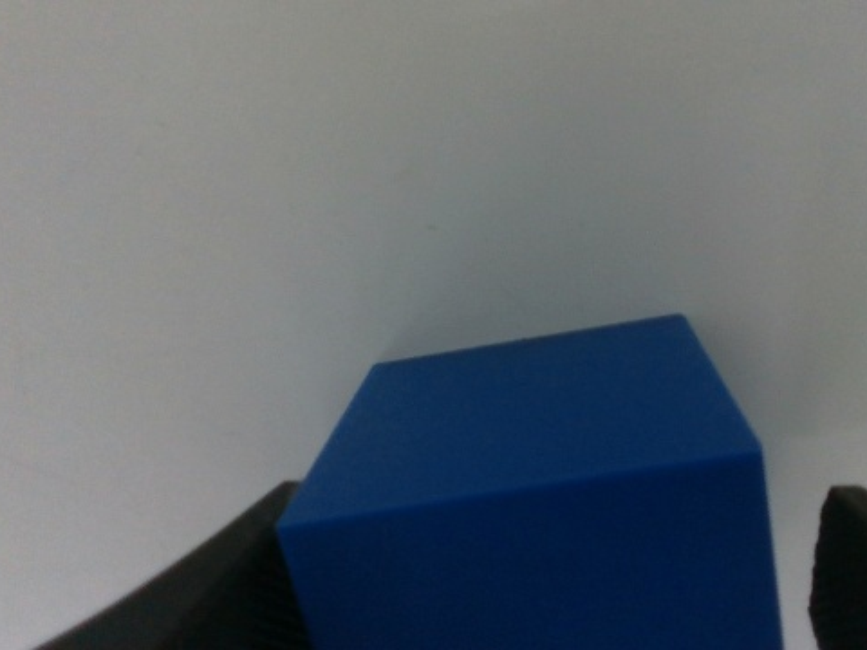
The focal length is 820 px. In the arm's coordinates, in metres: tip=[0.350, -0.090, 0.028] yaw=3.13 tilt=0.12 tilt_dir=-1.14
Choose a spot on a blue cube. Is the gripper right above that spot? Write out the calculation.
Blue cube: at (526, 511)
Going straight down, the gripper lands at: (575, 540)
Error right in the picture ≈ -0.006 m
Error up in the picture ≈ 0.017 m
Picture right, in the arm's axes = (cos(yaw), sin(yaw)) = (cos(3.13), sin(3.13)) = (-1.000, 0.012)
Picture up, in the arm's axes = (-sin(yaw), cos(yaw)) = (-0.012, -1.000)
Move = error right × picture right + error up × picture up = -0.006 × (-1.000, 0.012) + 0.017 × (-0.012, -1.000) = (0.006, -0.017) m
Goal = tip + move = (0.350, -0.090) + (0.006, -0.017) = (0.356, -0.107) m
Distance to move = √(0.006² + (-0.017)²) = 0.018 m
Lined up (within 0.02 m)? 0.018 < 0.02, so yes
